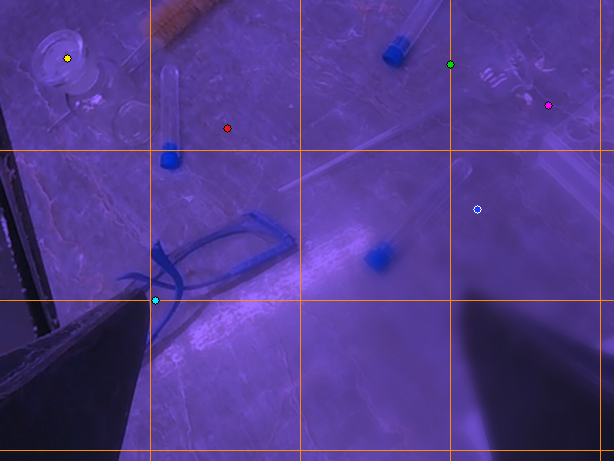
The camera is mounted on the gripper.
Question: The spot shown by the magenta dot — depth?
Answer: Roughly 33.9 cm.

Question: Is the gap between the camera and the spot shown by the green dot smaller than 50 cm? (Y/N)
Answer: Y

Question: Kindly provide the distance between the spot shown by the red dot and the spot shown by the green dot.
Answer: Straight line: 16.0 cm.

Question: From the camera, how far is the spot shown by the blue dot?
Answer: I'd estimate 33.4 cm.

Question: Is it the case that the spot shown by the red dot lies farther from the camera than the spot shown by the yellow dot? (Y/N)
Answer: Y

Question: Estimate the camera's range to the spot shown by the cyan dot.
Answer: Its depth is about 37.7 cm.

